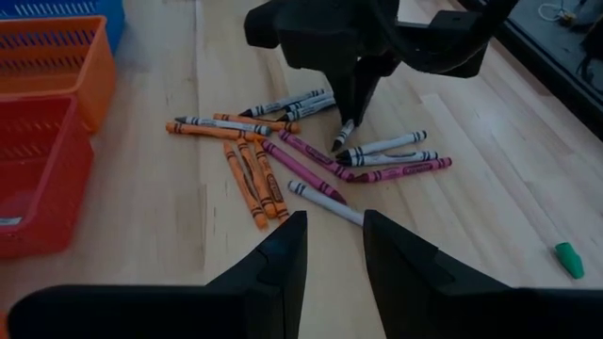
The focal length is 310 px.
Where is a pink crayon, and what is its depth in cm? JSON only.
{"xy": [317, 183], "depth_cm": 25.3}
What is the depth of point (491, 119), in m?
0.314
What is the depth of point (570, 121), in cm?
31.9
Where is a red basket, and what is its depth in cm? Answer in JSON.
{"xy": [30, 153], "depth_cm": 25.8}
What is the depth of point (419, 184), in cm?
26.3
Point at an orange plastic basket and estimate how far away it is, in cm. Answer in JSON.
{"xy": [57, 62], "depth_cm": 31.4}
